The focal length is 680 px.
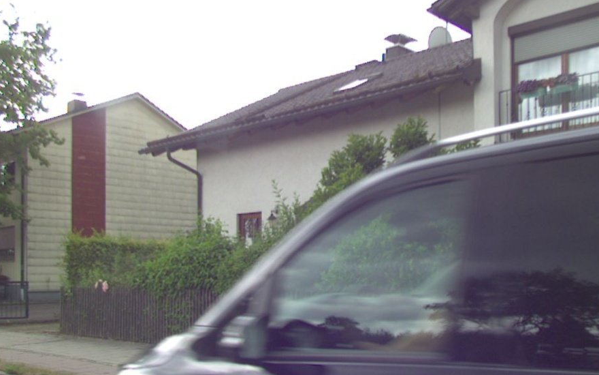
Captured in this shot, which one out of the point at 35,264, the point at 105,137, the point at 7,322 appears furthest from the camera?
the point at 105,137

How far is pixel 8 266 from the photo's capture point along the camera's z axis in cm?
2657

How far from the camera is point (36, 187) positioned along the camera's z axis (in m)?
26.1

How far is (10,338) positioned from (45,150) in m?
13.6

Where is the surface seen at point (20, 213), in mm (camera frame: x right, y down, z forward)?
(-9690, 931, 23662)

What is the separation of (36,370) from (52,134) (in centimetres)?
1578

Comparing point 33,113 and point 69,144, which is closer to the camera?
point 33,113

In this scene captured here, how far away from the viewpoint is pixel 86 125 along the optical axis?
27998 millimetres

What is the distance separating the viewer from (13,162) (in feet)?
88.6

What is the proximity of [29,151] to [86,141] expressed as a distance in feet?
13.6

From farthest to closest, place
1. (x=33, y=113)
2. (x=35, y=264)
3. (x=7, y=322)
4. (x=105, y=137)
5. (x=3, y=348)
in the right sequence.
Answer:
(x=105, y=137), (x=35, y=264), (x=33, y=113), (x=7, y=322), (x=3, y=348)

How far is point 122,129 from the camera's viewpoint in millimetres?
29128

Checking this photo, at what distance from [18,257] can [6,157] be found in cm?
391

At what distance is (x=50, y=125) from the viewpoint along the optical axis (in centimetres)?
2681

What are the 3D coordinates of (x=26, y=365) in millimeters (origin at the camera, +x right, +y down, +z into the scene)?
(-4081, 2576, 9952)

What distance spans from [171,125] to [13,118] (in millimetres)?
8937

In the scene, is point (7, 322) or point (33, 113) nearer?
point (7, 322)

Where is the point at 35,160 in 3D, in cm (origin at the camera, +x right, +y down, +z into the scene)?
(-933, -87, 2417)

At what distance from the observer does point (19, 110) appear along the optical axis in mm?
24165

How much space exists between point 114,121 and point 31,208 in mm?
5130

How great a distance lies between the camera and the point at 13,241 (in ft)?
87.2

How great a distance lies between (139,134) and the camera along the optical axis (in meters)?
29.7
